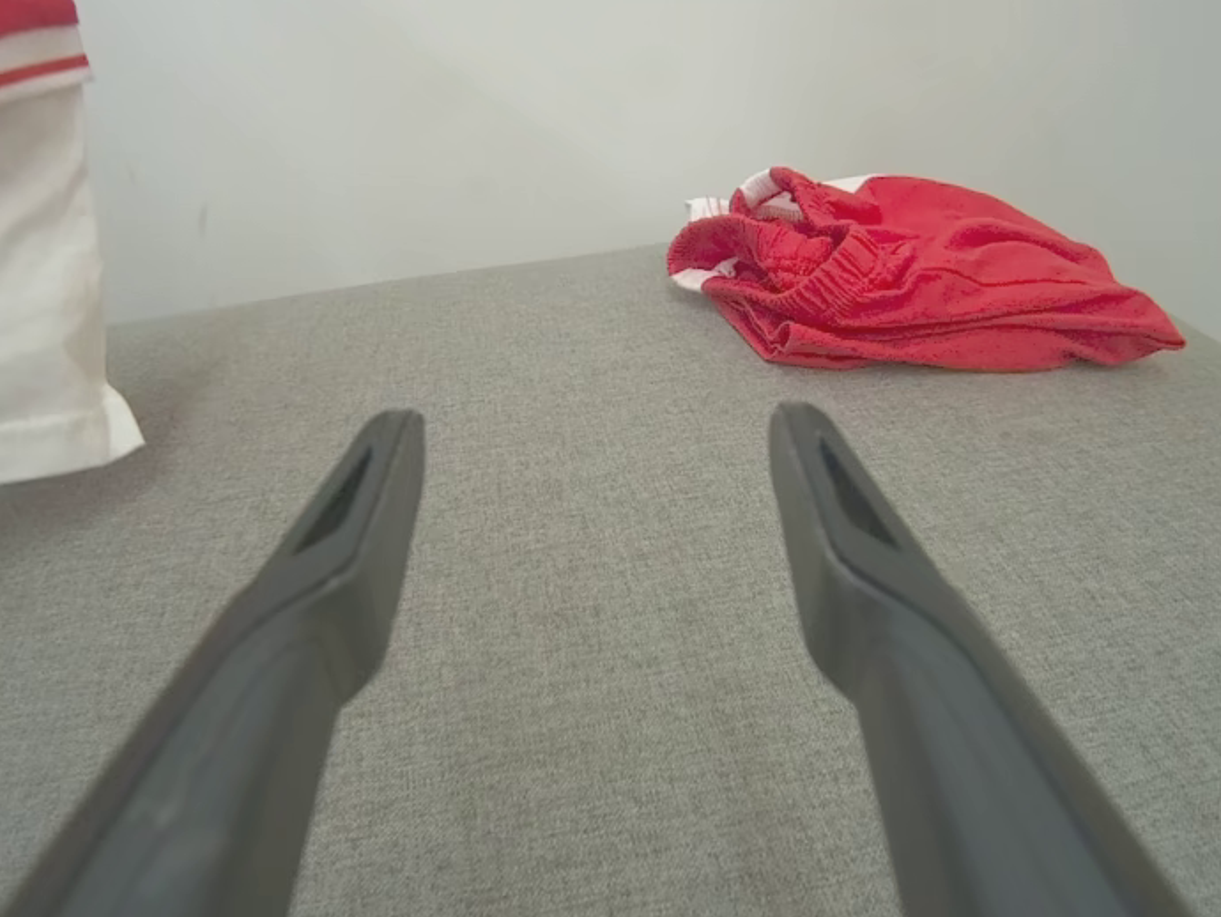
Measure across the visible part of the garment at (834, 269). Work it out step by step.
Physical span ~ 18.6 cm
Endpoints: (667, 259), (1132, 289)
Span in pixels = sqrt((1132 - 667)**2 + (289 - 259)**2) = 466 px
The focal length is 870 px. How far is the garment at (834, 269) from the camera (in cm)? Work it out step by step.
Depth = focal length * physical span / span in pixels = 870 * 18.6 / 466 = 34.7 cm
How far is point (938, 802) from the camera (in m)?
0.07
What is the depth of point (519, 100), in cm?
58.0
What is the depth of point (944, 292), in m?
0.31
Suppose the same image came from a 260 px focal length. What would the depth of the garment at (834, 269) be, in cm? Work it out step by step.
Depth = focal length * physical span / span in pixels = 260 * 18.6 / 466 = 10.4 cm
